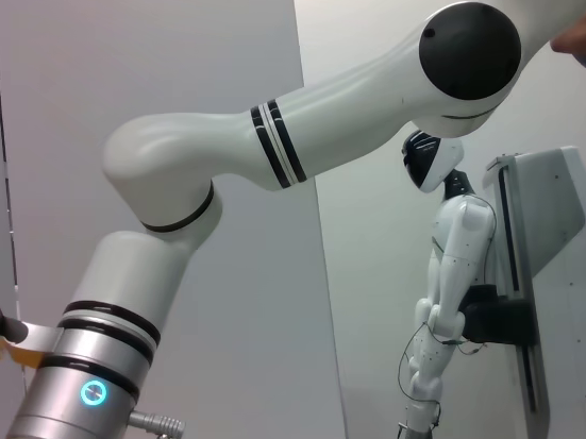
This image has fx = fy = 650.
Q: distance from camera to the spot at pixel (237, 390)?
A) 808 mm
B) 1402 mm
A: A)
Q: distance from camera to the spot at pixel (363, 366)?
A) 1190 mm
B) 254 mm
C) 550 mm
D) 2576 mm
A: D)
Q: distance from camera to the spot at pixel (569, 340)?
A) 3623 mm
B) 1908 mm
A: B)
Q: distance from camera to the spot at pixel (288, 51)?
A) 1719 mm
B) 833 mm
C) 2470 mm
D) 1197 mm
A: B)
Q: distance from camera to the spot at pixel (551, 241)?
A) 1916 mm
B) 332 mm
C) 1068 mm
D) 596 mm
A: A)
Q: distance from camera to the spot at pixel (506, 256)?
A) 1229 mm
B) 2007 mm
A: B)
